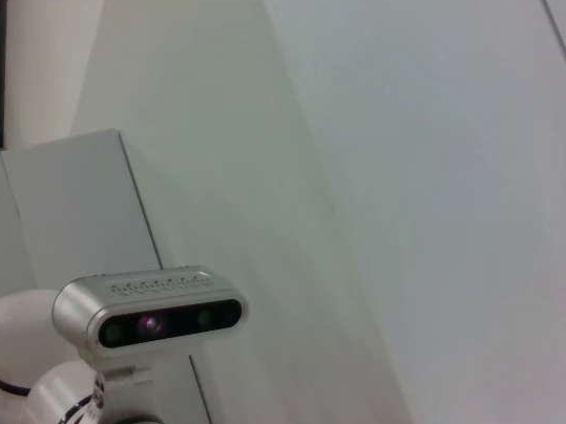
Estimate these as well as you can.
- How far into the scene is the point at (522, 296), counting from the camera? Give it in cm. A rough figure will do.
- about 56 centimeters
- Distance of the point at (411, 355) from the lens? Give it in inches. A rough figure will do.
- about 28 inches
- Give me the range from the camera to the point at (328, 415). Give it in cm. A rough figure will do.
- about 96 centimeters
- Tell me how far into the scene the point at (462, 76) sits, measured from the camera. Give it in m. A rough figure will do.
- about 0.55 meters
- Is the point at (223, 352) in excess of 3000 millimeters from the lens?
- no
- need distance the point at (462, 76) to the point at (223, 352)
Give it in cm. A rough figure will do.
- about 83 centimeters
